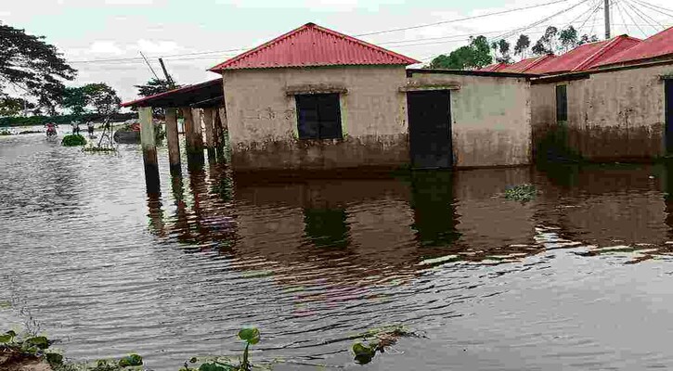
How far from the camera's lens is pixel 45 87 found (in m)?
46.5

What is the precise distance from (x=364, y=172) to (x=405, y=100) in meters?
2.57

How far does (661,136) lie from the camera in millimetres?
19328

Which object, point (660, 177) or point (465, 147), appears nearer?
point (660, 177)

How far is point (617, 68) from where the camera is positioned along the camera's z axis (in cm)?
1930

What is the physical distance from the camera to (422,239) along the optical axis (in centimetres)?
1044

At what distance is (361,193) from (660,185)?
23.3 ft

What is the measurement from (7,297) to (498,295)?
619 centimetres

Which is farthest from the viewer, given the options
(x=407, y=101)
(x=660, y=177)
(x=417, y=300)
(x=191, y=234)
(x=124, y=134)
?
(x=124, y=134)

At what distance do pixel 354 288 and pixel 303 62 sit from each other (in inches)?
485

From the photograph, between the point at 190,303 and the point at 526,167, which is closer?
the point at 190,303

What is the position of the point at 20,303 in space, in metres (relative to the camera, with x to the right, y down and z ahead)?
(-3.91, 1.47, 7.76)

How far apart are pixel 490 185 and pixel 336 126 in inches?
218

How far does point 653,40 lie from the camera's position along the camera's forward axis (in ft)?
76.0

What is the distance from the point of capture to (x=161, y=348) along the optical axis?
614 cm

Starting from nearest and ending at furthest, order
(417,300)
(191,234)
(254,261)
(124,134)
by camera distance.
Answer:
(417,300)
(254,261)
(191,234)
(124,134)

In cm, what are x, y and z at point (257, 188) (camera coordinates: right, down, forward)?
(-219, 9, 1742)

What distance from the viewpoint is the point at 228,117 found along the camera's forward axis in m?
19.3

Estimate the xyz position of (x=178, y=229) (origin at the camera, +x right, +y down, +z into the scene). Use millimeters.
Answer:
(-3075, 859, 12211)

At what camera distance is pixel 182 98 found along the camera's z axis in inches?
829

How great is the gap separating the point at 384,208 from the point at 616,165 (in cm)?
938

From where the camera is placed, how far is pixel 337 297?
24.6 ft
